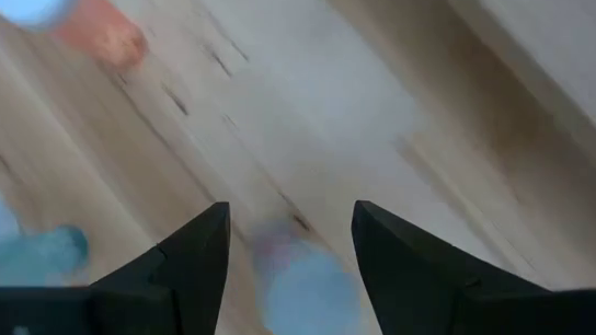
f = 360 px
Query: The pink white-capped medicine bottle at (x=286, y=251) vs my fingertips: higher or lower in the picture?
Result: lower
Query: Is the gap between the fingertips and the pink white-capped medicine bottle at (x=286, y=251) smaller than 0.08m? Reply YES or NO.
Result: YES
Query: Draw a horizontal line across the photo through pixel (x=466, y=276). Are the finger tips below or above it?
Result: above
